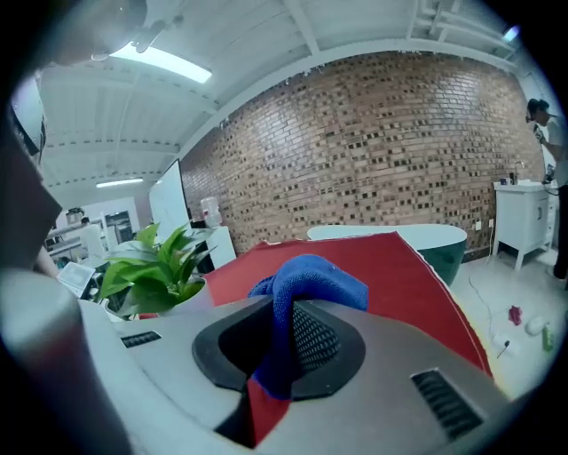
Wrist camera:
Query: What's the camera's distance to the blue cloth @ [306, 284]? In m, please. Tell me briefly.
Result: The distance between the lens and the blue cloth @ [306, 284] is 0.09 m.
Query: What's the camera's distance to the point at [298, 249]? In m, please. Tell me briefly.
Result: The distance between the lens and the point at [298, 249] is 0.53 m.
Query: What's the camera's distance to the point at [256, 134]? In m, please. Tell me briefly.
Result: The distance between the lens and the point at [256, 134] is 1.69 m.
Query: What's the camera's distance to the point at [373, 170]? In m, please. Tell me briefly.
Result: The distance between the lens and the point at [373, 170] is 1.19 m.
Query: What's the camera's distance to the point at [239, 170]? In m, please. Tell me briefly.
Result: The distance between the lens and the point at [239, 170] is 1.95 m.
Query: What's the camera's distance to the point at [171, 158]? In m, please. Tell me briefly.
Result: The distance between the lens and the point at [171, 158] is 3.03 m.
Query: Tell me the distance from the viewpoint to the point at [269, 169]. In m, please. Tell me briefly.
Result: The distance from the camera to the point at [269, 169] is 1.72 m.
Query: Find the depth of the point at [360, 257]. In m, please. Tell me briefly.
Result: In this image, the depth of the point at [360, 257] is roughly 0.36 m.
